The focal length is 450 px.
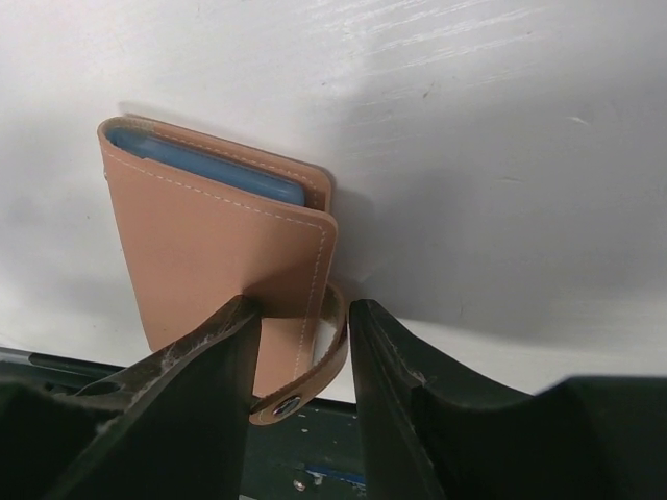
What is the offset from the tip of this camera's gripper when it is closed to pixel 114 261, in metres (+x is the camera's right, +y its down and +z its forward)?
(-0.089, -0.012, 0.048)

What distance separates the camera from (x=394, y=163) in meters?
0.12

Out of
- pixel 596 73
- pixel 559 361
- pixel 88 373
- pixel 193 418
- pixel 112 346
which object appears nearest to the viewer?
pixel 193 418

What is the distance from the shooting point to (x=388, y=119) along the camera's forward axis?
0.11 metres

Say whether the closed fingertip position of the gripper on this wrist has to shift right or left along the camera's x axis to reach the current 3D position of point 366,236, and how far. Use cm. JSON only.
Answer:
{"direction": "right", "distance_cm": 1.9}

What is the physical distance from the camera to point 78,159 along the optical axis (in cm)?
16.0

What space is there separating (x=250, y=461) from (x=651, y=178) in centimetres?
27.3

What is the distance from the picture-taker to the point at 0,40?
13.6cm

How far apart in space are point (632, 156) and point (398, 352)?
63 millimetres

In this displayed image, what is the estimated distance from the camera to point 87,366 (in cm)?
30.1

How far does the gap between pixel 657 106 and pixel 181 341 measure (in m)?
0.11

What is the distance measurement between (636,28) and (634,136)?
21mm

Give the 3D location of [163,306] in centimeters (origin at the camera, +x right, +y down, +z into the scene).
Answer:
(-6.4, 2.1, 16.5)

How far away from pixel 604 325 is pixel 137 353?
230 millimetres

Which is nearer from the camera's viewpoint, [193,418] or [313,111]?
[193,418]

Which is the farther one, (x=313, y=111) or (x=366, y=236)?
(x=366, y=236)

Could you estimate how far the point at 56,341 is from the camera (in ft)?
0.95

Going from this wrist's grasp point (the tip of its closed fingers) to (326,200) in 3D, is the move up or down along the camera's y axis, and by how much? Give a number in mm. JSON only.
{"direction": "up", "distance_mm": 31}

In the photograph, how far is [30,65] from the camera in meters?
0.14

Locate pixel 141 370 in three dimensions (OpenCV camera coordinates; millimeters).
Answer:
(-35, 22, 79)

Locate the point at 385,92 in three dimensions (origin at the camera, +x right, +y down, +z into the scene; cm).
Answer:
(1.2, -3.7, 10.5)

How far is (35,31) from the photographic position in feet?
0.42

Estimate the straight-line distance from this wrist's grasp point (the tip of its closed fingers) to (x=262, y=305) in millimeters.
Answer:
15

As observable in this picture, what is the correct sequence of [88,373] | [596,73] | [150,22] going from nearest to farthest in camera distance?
1. [596,73]
2. [150,22]
3. [88,373]

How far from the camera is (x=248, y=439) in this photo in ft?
0.89

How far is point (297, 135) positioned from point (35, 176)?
125mm

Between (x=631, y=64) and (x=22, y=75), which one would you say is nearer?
(x=631, y=64)
